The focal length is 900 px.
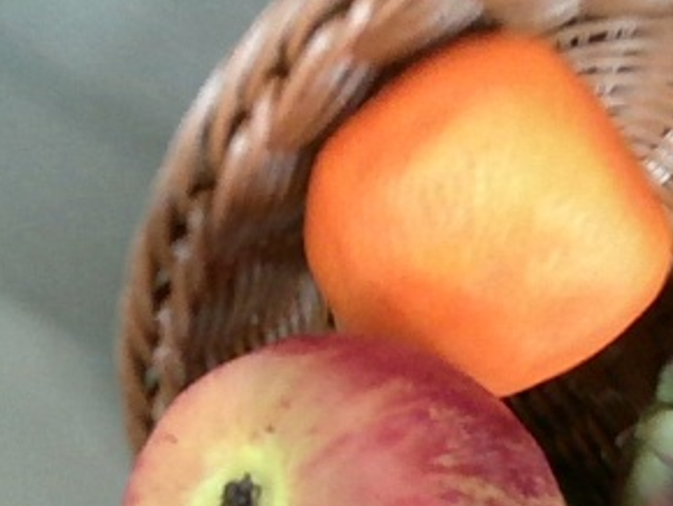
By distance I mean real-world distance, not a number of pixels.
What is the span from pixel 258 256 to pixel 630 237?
0.082 m

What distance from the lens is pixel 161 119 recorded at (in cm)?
24.3

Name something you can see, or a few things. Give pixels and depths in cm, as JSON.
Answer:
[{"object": "orange", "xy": [488, 210], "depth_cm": 16.3}]

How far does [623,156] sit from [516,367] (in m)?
0.046

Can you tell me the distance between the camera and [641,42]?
213 mm

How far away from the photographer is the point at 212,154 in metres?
0.178

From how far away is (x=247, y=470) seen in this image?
123mm

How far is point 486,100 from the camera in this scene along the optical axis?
0.165 metres

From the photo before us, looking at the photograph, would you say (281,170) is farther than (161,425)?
Yes

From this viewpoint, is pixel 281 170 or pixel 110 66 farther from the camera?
pixel 110 66

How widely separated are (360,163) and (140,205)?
0.309 ft

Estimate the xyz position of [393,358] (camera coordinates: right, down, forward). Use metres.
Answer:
(0.009, 0.016, 0.134)

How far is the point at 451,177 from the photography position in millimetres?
166

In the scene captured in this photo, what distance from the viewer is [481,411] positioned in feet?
0.428

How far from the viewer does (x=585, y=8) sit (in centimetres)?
20.5

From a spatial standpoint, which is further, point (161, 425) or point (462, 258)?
point (462, 258)

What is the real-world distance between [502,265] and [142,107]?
0.391 feet

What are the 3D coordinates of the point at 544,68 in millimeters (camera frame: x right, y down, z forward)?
(39, -34, 165)
